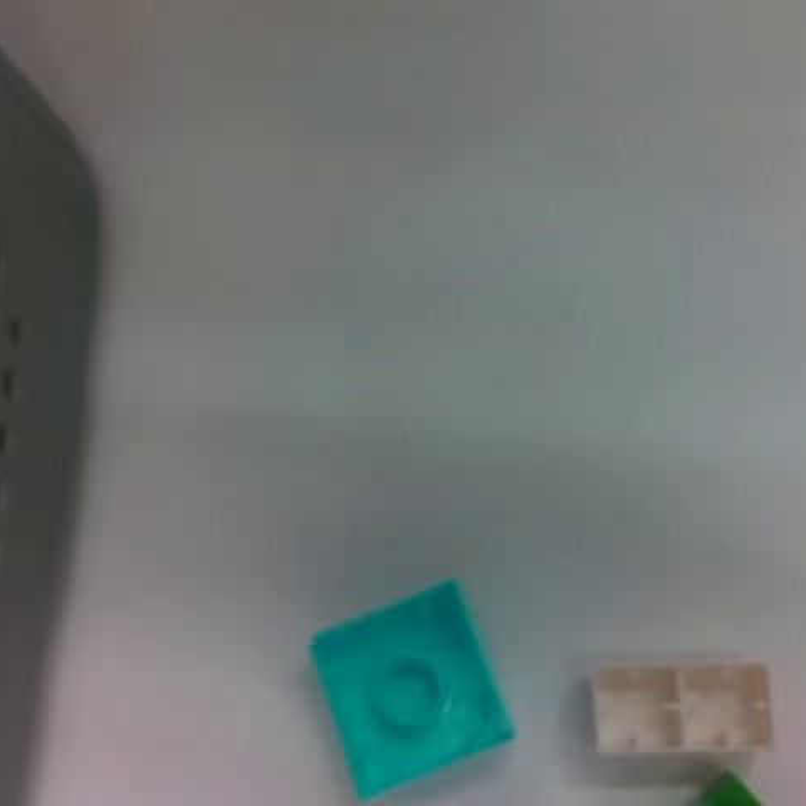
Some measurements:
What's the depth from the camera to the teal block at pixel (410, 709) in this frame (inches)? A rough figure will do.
About 8 inches.

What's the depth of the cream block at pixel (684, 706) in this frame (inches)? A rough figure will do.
About 7 inches.

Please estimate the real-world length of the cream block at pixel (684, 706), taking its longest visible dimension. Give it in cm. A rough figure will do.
My estimate is 3 centimeters.

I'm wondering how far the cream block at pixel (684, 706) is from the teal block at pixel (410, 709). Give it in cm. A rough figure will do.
My estimate is 5 centimeters.

